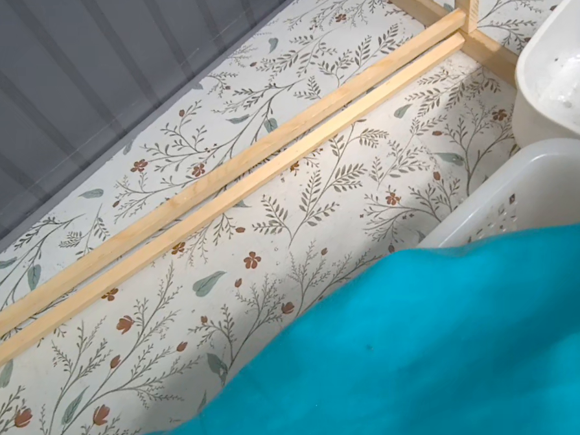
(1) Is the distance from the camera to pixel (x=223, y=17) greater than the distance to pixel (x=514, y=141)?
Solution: yep
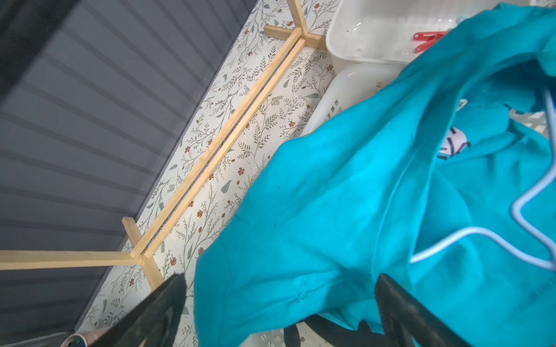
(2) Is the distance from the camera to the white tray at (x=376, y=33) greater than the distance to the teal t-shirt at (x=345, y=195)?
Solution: yep
